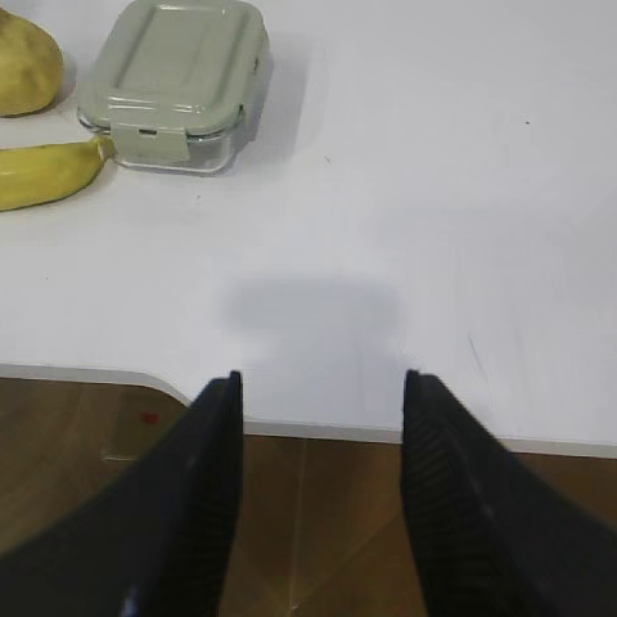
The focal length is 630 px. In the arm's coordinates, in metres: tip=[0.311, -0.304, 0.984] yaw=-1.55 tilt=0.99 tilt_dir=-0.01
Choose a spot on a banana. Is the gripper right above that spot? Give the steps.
Banana: at (3, 174)
Going straight down, the gripper lands at: (296, 572)
Gap right in the image: about -0.174 m
Gap up in the image: about 0.218 m
Image right, in the arm's axes = (cos(yaw), sin(yaw)) = (cos(-1.55), sin(-1.55)) = (0.021, -1.000)
Image up, in the arm's axes = (-sin(yaw), cos(yaw)) = (1.000, 0.021)
Move = gap right * image right + gap up * image up = -0.174 * (0.021, -1.000) + 0.218 * (1.000, 0.021) = (0.214, 0.179) m
New position = tip + move = (0.311, -0.304) + (0.214, 0.179) = (0.525, -0.125) m
Distance to move = sqrt(0.214^2 + 0.179^2) = 0.279 m
Lined up (within 0.02 m)? 0.279 >= 0.02, so no
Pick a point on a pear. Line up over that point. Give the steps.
Pear: at (1, 58)
Going straight down, the gripper lands at: (296, 572)
Gap right in the image: about -0.190 m
Gap up in the image: about 0.304 m
Image right, in the arm's axes = (cos(yaw), sin(yaw)) = (cos(-1.55), sin(-1.55)) = (0.021, -1.000)
Image up, in the arm's axes = (-sin(yaw), cos(yaw)) = (1.000, 0.021)
Move = gap right * image right + gap up * image up = -0.190 * (0.021, -1.000) + 0.304 * (1.000, 0.021) = (0.300, 0.196) m
New position = tip + move = (0.311, -0.304) + (0.300, 0.196) = (0.611, -0.108) m
Distance to move = sqrt(0.300^2 + 0.196^2) = 0.358 m
Lined up before the move (within 0.02 m)? 0.358 >= 0.02, so no
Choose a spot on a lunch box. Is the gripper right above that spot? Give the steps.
Lunch box: at (176, 80)
Going straight down, the gripper lands at: (296, 572)
Gap right in the image: about -0.072 m
Gap up in the image: about 0.260 m
Image right, in the arm's axes = (cos(yaw), sin(yaw)) = (cos(-1.55), sin(-1.55)) = (0.021, -1.000)
Image up, in the arm's axes = (-sin(yaw), cos(yaw)) = (1.000, 0.021)
Move = gap right * image right + gap up * image up = -0.072 * (0.021, -1.000) + 0.260 * (1.000, 0.021) = (0.258, 0.077) m
New position = tip + move = (0.311, -0.304) + (0.258, 0.077) = (0.569, -0.227) m
Distance to move = sqrt(0.258^2 + 0.077^2) = 0.269 m
Lined up (within 0.02 m)? 0.269 >= 0.02, so no
